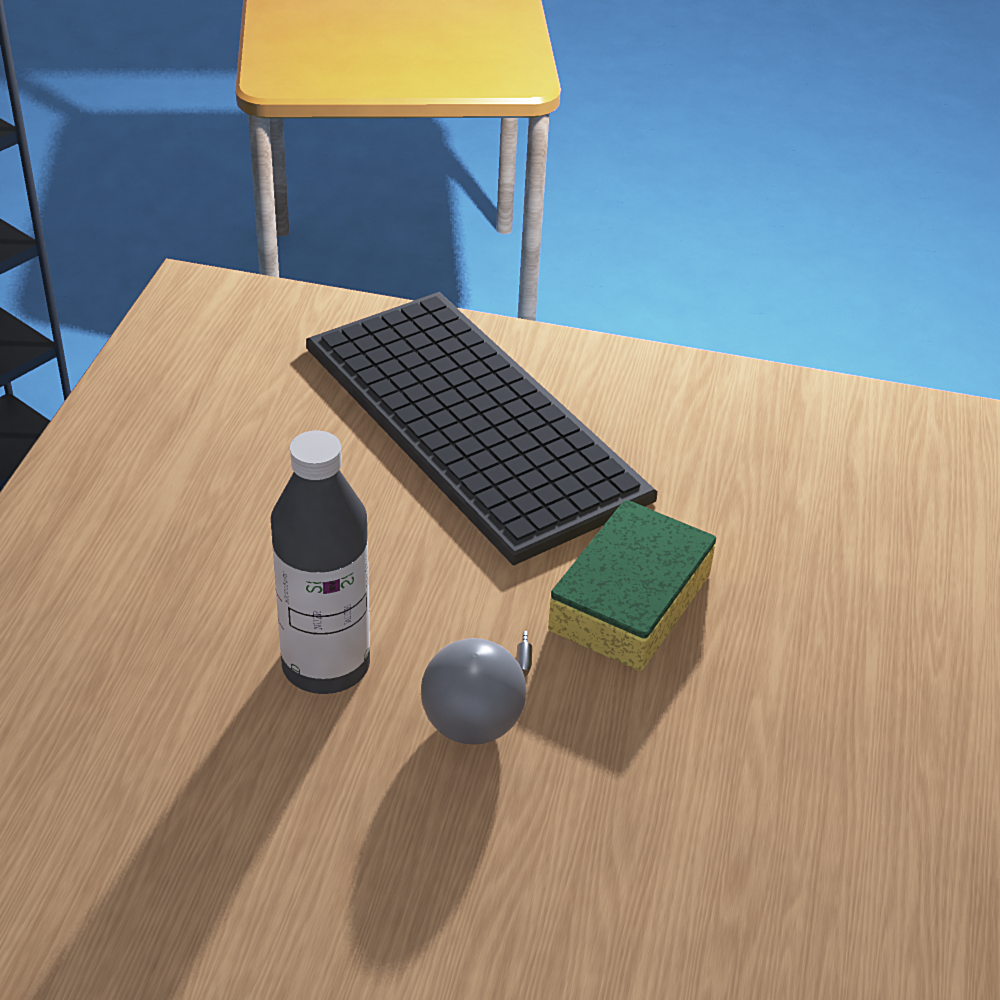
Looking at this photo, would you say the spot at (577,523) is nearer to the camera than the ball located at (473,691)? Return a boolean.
False
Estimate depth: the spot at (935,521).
Roughly 120.7 cm.
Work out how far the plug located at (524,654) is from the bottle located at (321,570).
Roughly 16.7 cm.
